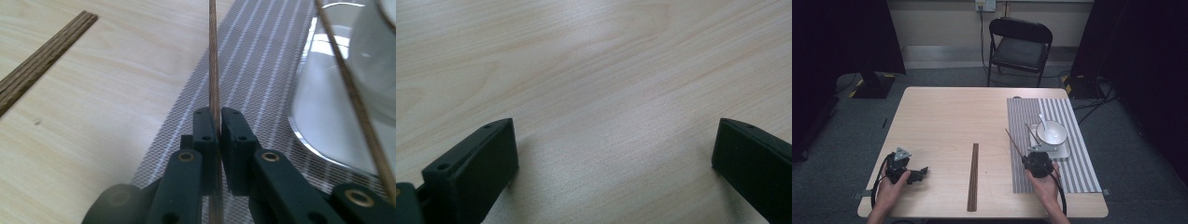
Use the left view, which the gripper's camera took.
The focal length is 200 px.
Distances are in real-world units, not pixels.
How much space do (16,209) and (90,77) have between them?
0.106 meters

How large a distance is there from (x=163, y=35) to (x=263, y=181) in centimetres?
17.4

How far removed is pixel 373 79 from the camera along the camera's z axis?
113 millimetres

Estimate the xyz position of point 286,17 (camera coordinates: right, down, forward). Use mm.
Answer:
(89, -95, 200)

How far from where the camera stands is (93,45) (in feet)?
0.638

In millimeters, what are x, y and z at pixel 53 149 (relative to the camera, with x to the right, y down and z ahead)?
(-104, 27, 145)

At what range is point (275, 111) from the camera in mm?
151

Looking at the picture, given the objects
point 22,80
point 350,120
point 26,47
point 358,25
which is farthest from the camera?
point 26,47

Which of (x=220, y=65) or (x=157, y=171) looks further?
(x=220, y=65)

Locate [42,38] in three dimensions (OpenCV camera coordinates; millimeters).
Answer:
(-155, -74, 202)

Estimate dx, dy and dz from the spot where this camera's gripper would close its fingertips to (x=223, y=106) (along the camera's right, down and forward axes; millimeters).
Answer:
(11, -13, 43)

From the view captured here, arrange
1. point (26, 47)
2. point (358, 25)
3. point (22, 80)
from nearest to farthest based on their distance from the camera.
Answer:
point (358, 25)
point (22, 80)
point (26, 47)

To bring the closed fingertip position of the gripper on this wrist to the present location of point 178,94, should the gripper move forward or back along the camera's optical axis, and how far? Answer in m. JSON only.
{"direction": "forward", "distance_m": 0.051}

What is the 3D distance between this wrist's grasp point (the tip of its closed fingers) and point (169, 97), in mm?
62

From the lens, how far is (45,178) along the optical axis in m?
0.136

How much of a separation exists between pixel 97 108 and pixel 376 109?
0.198 m

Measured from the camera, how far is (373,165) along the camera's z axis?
0.423 ft

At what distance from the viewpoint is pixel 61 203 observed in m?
0.128

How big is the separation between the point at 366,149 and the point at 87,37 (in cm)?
25.1

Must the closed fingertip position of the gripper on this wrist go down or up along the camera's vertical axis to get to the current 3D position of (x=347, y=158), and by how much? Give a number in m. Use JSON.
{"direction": "down", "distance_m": 0.022}

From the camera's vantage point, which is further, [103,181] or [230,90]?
[230,90]

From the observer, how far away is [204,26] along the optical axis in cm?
20.0

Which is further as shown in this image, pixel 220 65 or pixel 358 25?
pixel 220 65

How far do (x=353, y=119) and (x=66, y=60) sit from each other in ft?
0.797

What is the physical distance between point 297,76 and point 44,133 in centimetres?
20.2

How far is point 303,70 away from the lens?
0.543ft

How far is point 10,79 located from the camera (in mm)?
172
